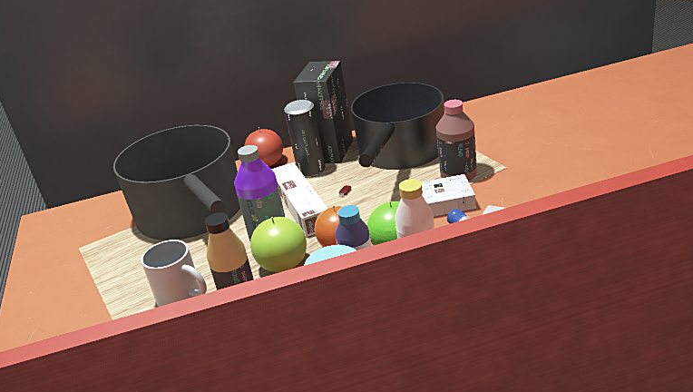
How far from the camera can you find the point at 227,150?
3.986 ft

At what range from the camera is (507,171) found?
124.4 cm

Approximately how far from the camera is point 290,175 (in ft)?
4.155

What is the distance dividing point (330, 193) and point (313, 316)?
657 millimetres

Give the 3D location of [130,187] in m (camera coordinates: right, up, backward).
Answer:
(-0.350, 0.014, -1.179)

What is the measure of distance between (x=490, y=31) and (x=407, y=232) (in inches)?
34.94

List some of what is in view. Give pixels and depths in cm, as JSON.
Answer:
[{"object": "can", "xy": [305, 137], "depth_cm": 128.2}, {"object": "box", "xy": [449, 194], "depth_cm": 115.7}, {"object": "bottle", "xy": [456, 142], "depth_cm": 119.5}, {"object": "pot", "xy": [404, 135], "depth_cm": 126.5}]

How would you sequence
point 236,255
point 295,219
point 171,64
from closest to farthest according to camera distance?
point 236,255, point 295,219, point 171,64

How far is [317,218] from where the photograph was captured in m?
1.155

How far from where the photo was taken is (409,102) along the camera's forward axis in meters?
1.407

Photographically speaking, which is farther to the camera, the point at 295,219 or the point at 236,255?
the point at 295,219

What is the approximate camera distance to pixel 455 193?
1.157 meters

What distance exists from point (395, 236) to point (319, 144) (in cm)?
32.4

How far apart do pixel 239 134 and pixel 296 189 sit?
0.475 meters

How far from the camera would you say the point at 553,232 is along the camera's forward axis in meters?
0.647

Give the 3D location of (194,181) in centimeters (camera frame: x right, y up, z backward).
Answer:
(-23.4, 2.3, -112.1)

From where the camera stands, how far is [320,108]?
1.302 meters

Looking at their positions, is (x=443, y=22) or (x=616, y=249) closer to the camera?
(x=616, y=249)
